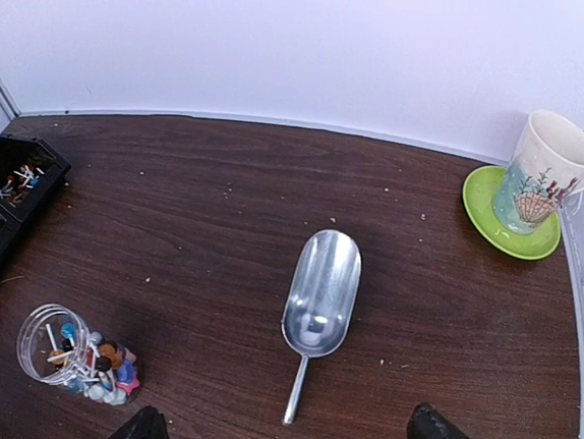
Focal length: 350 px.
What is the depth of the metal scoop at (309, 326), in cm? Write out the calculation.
Actual size: about 5.8 cm
Edges: (282, 320), (345, 336)
Size in pixels = sqrt((345 - 282)^2 + (336 - 320)^2) = 65 px
Distance = focal length * actual size / size in pixels = 350 * 5.8 / 65 = 31.2 cm
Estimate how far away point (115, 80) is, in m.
0.527
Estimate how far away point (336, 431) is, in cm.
27.6
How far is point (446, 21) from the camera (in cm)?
32.1
